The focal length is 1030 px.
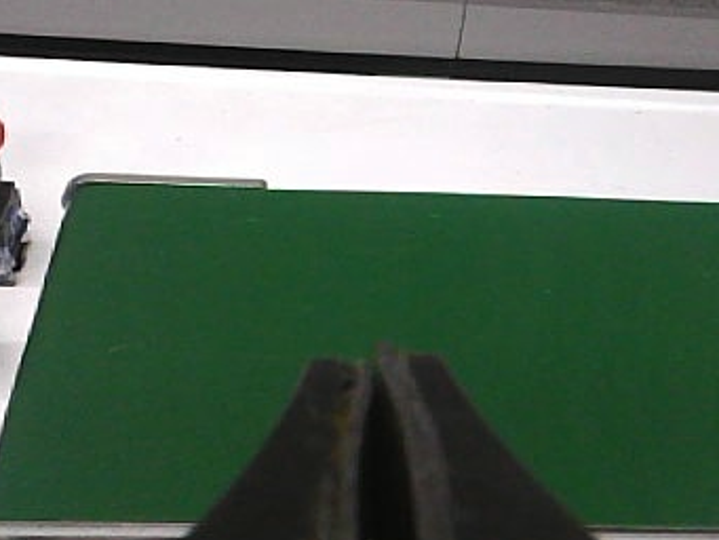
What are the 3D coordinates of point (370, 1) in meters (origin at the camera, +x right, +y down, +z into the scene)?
(0.006, -0.149, 0.565)

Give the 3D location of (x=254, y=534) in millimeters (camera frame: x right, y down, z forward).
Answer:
(-8, 20, 81)

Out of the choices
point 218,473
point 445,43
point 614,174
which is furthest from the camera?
point 445,43

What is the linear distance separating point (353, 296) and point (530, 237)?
0.08 meters

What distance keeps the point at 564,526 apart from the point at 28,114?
0.52m

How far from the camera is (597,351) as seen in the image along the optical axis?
0.37 m

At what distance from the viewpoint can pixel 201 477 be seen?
12.69 inches

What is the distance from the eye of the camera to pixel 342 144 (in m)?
0.55

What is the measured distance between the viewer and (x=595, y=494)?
1.077 ft

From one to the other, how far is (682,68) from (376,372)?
0.54 meters

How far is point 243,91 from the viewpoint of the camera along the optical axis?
57.4cm

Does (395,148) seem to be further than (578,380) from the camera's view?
Yes

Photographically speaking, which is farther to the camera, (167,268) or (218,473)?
(167,268)

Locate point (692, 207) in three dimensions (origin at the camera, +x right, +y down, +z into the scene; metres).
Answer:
(0.137, -0.026, 0.425)

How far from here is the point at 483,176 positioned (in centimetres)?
53.7

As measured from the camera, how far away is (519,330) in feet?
1.23

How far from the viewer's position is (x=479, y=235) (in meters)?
0.41

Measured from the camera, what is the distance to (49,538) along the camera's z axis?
0.31 meters

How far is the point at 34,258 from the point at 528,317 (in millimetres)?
233

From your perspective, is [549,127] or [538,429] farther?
[549,127]

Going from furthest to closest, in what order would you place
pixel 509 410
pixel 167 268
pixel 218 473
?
pixel 167 268, pixel 509 410, pixel 218 473

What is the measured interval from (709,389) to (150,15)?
36.9 centimetres

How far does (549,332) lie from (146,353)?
14.2 centimetres
